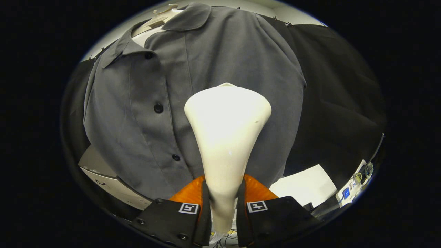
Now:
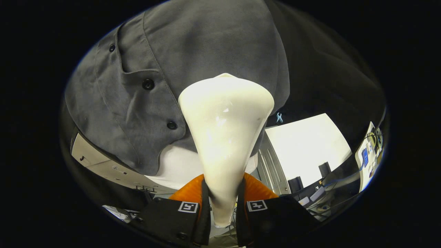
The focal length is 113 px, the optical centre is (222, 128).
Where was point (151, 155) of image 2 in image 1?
hidden
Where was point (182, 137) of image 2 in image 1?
hidden
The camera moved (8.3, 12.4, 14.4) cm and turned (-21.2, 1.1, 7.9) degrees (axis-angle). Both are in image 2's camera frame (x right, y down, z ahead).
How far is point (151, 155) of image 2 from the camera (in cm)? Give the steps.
Match in image 1: hidden, so can't triangulate
Depth ~ 21.0 cm
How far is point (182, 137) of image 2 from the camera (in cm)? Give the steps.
Match in image 1: hidden, so can't triangulate
Depth ~ 19.5 cm
